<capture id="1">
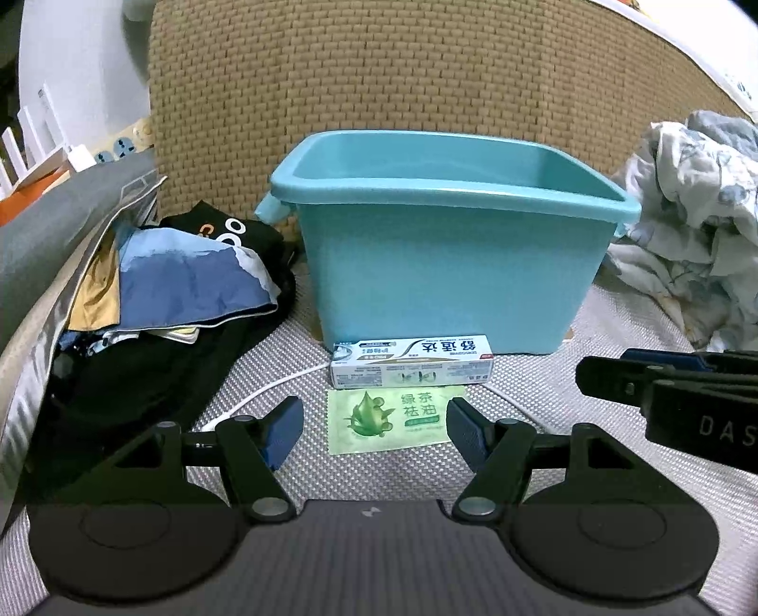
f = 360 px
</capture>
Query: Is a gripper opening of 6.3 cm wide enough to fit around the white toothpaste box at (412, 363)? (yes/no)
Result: Yes.
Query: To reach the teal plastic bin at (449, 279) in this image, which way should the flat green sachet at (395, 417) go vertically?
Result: Up.
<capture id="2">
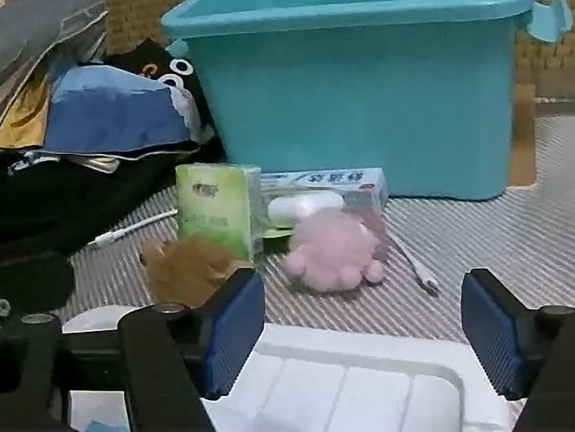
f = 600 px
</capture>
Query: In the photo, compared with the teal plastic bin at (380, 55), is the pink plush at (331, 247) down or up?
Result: Down.
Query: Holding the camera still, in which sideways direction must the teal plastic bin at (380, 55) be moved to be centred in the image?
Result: Left.
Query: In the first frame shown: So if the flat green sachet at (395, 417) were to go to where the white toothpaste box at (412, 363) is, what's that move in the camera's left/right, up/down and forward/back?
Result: Right 1.2 cm; up 3.8 cm; forward 1.1 cm.
